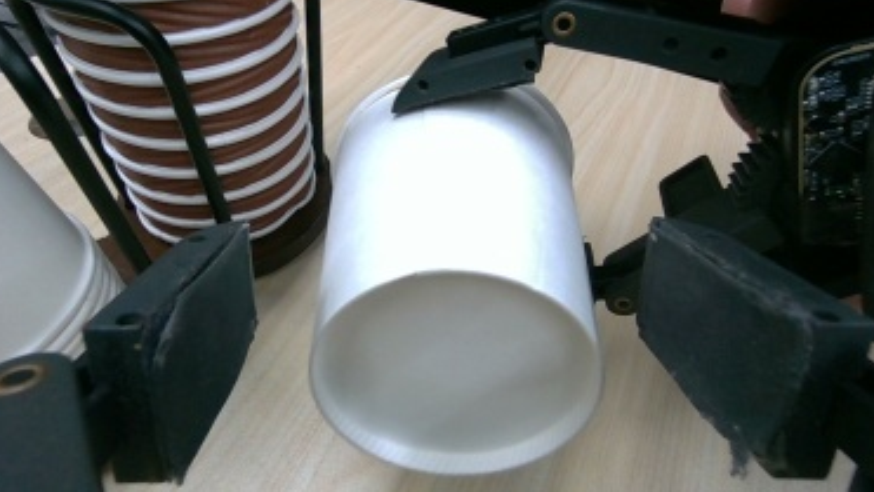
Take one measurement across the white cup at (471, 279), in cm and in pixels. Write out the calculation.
True size ~ 4.5 cm
Edge pixels: (322, 274), (588, 283)
Size in the image = sqrt((588 - 322)**2 + (283 - 274)**2) = 266 px
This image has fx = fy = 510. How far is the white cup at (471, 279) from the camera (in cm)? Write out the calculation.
Distance from the camera = focal length * true size / size in the image = 510 * 4.5 / 266 = 8.6 cm
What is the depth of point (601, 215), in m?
0.269
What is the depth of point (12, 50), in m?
0.124
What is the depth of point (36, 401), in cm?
6.7
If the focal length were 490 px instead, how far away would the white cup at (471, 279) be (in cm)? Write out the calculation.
Distance from the camera = focal length * true size / size in the image = 490 * 4.5 / 266 = 8.3 cm
